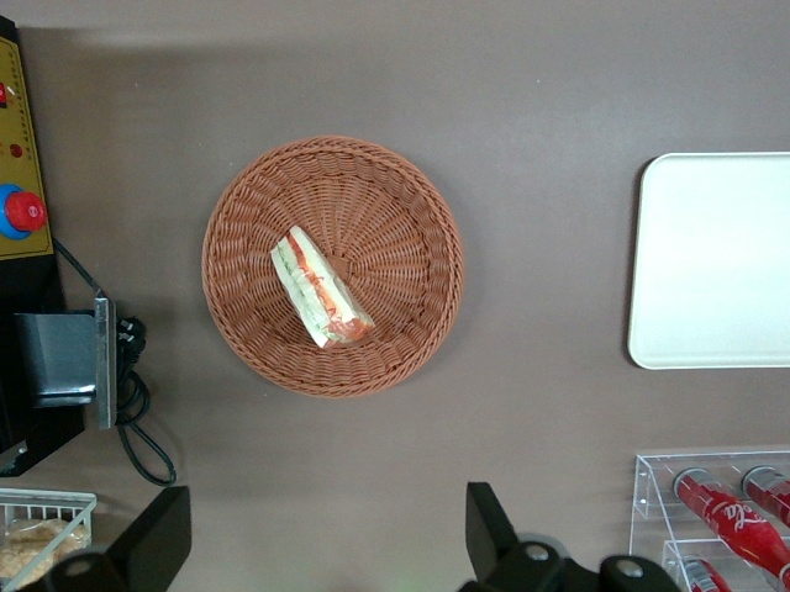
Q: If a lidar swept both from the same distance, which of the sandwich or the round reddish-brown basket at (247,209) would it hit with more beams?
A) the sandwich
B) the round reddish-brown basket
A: B) the round reddish-brown basket
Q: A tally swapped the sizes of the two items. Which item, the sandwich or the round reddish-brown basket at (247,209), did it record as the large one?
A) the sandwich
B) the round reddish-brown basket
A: A) the sandwich
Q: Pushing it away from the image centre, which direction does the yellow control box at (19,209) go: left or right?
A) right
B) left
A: B) left
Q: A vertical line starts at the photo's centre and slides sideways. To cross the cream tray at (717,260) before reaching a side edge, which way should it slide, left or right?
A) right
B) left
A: A) right
